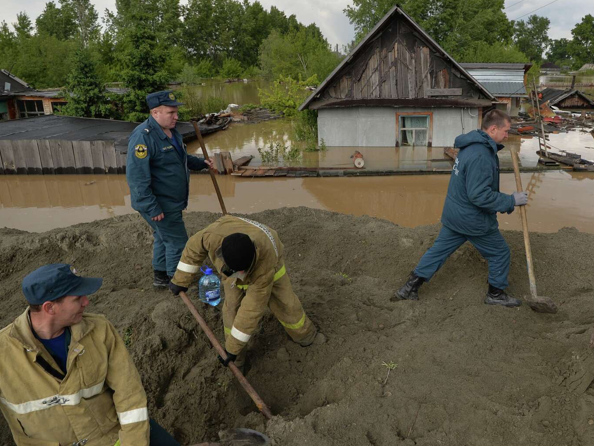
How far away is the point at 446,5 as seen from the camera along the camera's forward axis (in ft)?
125

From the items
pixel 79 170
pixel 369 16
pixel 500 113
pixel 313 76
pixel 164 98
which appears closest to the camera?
pixel 500 113

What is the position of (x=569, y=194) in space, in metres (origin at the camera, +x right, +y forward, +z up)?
(6.97, 11.20, 0.74)

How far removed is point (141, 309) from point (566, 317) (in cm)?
427

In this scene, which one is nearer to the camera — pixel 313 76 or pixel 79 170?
pixel 79 170

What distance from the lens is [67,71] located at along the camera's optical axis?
1303 inches

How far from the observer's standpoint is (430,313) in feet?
15.3

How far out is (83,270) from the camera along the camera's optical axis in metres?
6.39

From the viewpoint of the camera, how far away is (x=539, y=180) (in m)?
12.6

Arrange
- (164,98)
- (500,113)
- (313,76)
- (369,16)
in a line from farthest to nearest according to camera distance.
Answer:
(369,16) → (313,76) → (164,98) → (500,113)

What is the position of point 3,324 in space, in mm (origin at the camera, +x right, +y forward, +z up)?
(-2963, 4895, -1031)

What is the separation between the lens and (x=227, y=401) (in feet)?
12.7

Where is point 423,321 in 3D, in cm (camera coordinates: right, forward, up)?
(128, 452, -100)

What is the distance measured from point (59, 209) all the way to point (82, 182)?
2566 millimetres

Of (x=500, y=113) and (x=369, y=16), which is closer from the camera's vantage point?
(x=500, y=113)

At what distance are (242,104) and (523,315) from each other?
31834 mm

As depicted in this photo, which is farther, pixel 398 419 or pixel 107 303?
pixel 107 303

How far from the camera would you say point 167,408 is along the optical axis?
3.71 metres

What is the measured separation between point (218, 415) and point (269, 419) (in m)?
0.59

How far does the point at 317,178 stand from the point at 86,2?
207 ft

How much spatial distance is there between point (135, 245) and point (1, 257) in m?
1.66

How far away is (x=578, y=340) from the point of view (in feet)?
12.3

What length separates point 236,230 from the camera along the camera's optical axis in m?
3.72
